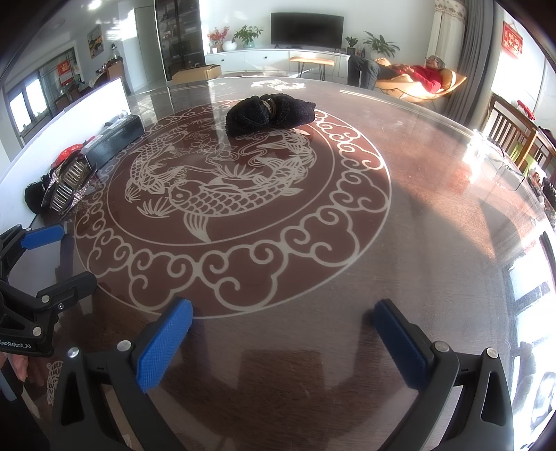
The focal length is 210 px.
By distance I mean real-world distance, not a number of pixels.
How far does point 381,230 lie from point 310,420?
0.132m

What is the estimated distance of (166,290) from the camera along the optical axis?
0.385 feet

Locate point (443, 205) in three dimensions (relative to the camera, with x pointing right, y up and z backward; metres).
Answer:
(0.158, 0.032, -0.163)

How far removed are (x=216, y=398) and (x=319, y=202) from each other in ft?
0.481

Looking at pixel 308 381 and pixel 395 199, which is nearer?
pixel 308 381

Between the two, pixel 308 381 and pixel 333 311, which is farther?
pixel 333 311

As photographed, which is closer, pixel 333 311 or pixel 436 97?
pixel 333 311

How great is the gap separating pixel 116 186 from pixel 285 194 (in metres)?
0.185

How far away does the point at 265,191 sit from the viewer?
0.165 m

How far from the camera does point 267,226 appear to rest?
14.6cm

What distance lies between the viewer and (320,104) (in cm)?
28.6

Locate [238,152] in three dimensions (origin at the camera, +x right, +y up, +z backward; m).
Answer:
(-0.043, 0.085, -0.198)

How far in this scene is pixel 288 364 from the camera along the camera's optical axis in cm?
9.6

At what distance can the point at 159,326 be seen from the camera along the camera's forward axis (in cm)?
7.6

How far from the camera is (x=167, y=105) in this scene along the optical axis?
0.319m

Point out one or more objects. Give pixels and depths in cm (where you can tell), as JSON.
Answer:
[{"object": "wooden chair", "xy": [514, 135]}, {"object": "round dark table", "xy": [434, 208], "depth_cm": 15.9}]

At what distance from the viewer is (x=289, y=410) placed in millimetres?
81

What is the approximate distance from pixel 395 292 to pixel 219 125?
0.266m
